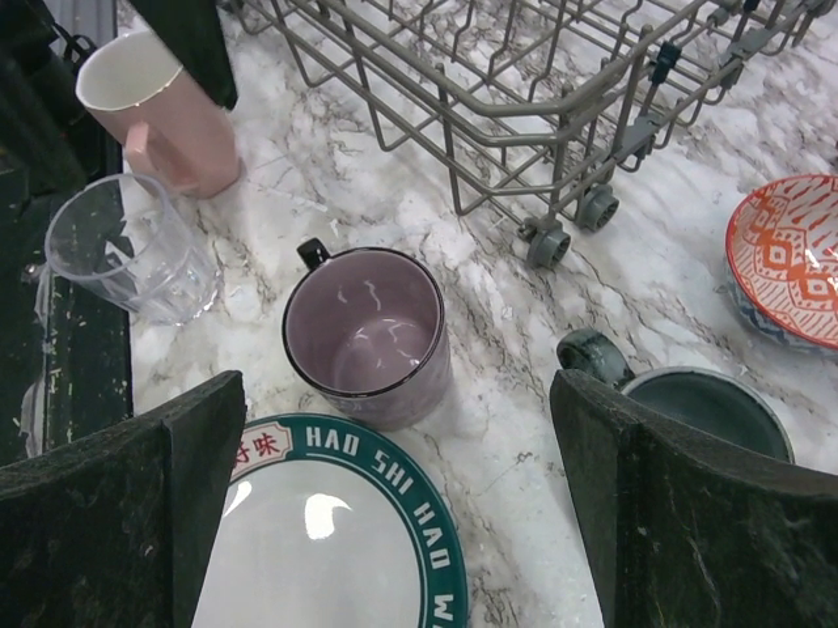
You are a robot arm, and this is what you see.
- With 30 cm more along my pointing direction, would I still be short of the mauve mug near (364, 336)? Reply YES or NO.
= NO.
- How far in the gripper's pointing direction does the plate near (335, 537) lie beyond the fingertips? Measure in centimetres.
= 1.1
- If the gripper were to line up with the mauve mug near (364, 336), would it shift left or right?
= left
- Quick one: is the plate near (335, 537) leftward of the tool tip? Reply YES or NO.
= YES.
